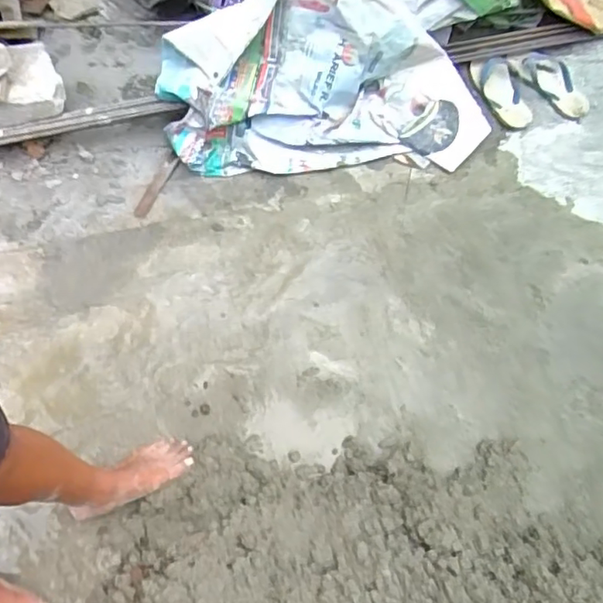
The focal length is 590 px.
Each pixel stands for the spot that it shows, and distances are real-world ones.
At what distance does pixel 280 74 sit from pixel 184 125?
0.976 feet

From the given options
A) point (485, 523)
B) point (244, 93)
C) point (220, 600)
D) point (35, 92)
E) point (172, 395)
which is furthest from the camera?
point (244, 93)

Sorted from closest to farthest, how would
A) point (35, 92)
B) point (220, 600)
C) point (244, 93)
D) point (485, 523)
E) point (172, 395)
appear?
point (220, 600)
point (485, 523)
point (172, 395)
point (35, 92)
point (244, 93)

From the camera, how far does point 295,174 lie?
150.0 centimetres

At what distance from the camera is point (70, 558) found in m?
1.131

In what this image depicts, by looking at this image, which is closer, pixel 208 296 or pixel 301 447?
pixel 301 447

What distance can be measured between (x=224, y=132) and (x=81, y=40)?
0.554 m

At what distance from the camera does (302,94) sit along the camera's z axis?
1.507 meters

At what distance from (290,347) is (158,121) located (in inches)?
27.25

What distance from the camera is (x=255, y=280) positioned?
136.9 centimetres

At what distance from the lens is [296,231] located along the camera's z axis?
1426 millimetres

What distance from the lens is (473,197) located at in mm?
1509

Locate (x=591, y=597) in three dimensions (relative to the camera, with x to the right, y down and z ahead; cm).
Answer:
(51.6, 52.7, 104.2)

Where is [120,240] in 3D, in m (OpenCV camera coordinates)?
(-0.427, -0.144, 1.383)

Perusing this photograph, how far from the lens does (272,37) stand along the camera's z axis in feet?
4.993

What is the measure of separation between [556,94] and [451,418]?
1.014 meters

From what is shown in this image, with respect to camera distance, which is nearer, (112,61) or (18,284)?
(18,284)

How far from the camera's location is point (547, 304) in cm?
137.5

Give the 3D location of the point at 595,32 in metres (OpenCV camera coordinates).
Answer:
(0.861, -0.788, 1.719)

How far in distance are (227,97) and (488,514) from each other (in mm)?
1093

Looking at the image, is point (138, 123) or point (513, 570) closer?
point (513, 570)

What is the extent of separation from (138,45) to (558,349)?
1.369m

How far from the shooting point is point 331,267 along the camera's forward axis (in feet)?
4.598
